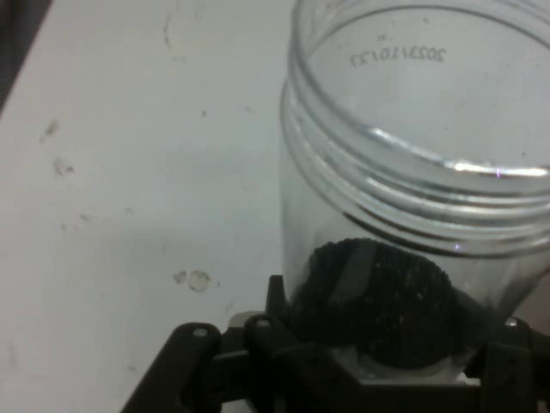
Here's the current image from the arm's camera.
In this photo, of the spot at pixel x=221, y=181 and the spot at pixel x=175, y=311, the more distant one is the spot at pixel x=221, y=181.
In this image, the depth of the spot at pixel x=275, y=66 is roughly 38.3cm.
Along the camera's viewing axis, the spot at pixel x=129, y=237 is 30.8cm out.
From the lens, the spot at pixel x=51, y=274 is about 29.7cm away.
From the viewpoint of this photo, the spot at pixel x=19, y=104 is 37.4cm away.
